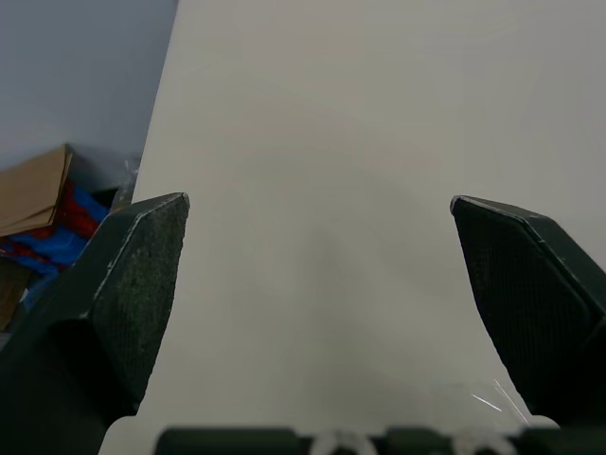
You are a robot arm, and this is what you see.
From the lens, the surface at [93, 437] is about 6.0 centimeters away.
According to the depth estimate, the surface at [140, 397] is 6.7 centimeters from the camera.
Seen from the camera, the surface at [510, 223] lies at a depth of 7.2 centimeters.
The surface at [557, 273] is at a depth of 6.1 centimeters.
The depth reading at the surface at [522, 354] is 6.9 centimeters.
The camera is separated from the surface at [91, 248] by 6.3 centimeters.
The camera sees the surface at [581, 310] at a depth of 5.6 centimeters.
